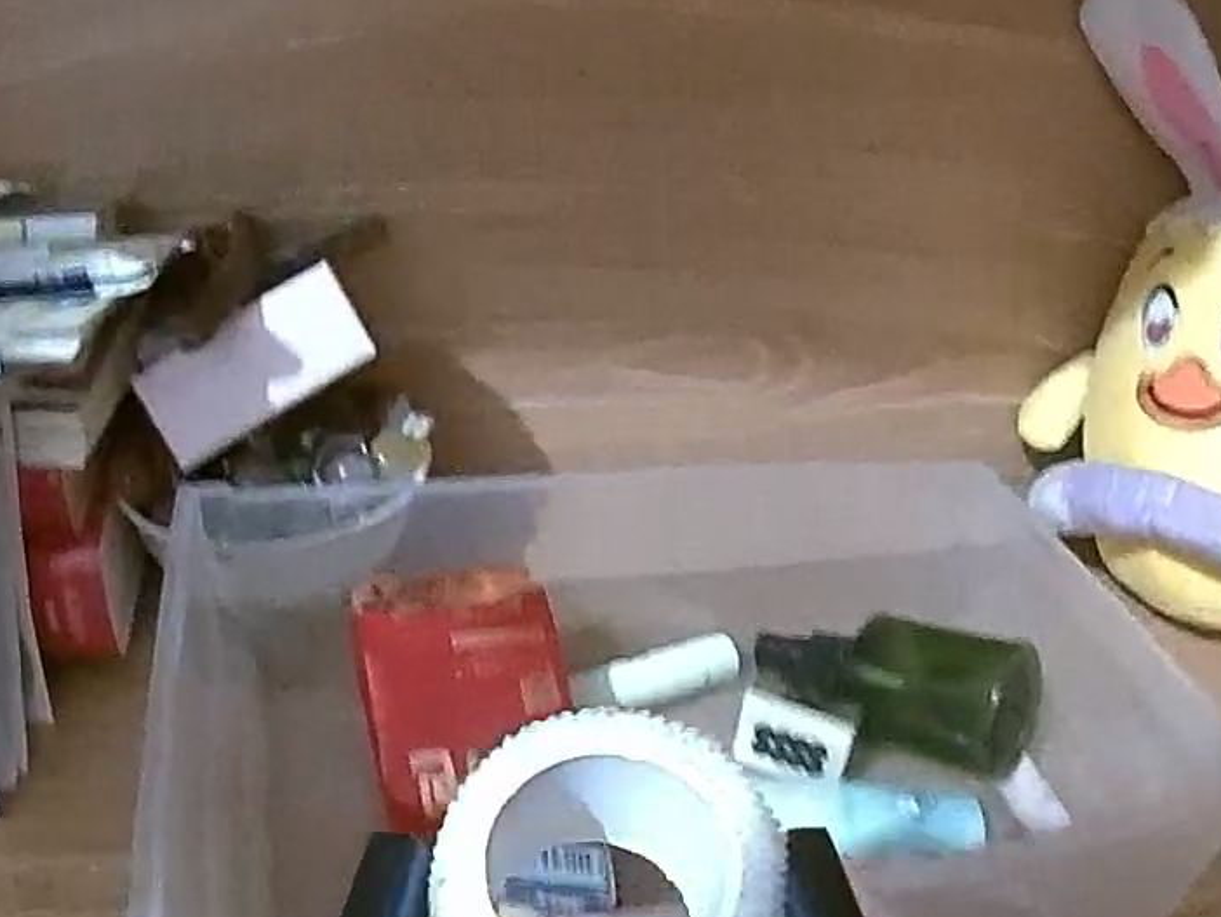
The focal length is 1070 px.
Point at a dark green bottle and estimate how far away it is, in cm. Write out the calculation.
Pixel: (927, 688)
Edges: (882, 745), (908, 619)
Size in the image = sqrt((908 - 882)^2 + (745 - 619)^2) = 129 px
Actual size ≈ 3.9 cm
Depth = focal length * actual size / size in the image = 1070 * 3.9 / 129 = 32.3 cm
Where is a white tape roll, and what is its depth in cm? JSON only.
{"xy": [637, 783], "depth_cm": 12.0}
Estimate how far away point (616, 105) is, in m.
0.362
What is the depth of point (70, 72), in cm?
30.6
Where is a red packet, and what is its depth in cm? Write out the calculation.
Pixel: (453, 656)
Edges: (363, 713), (565, 677)
Size in the image = sqrt((565 - 363)^2 + (713 - 677)^2) = 205 px
Actual size ≈ 5.6 cm
Depth = focal length * actual size / size in the image = 1070 * 5.6 / 205 = 29.2 cm
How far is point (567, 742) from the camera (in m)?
0.118
